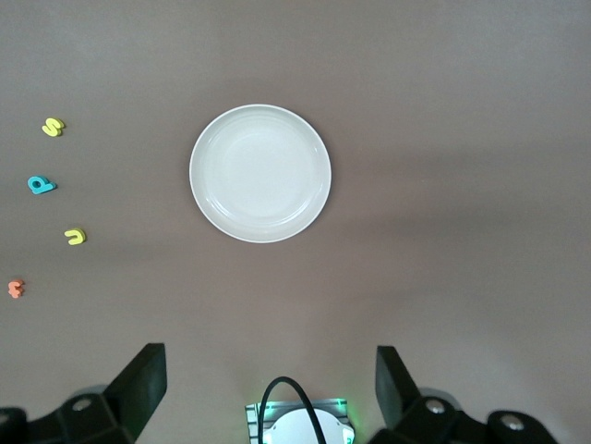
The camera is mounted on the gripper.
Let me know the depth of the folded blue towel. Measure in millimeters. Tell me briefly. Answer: This photo doesn't show any folded blue towel.
Is it more than 1000 mm from the camera to the spot at pixel 505,49? Write 1 for yes and 0 for no. Answer: 0
Compute the depth of the beige plate in camera coordinates. Measure in millimeters. Tell me briefly. Answer: The depth of the beige plate is 522 mm.
distance camera the spot at pixel 240,128
Measure in millimeters. Use a full sentence. Answer: Seen from the camera, the spot at pixel 240,128 lies at a depth of 494 mm.
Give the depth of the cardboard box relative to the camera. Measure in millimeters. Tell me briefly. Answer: I don't see any cardboard box in this image.
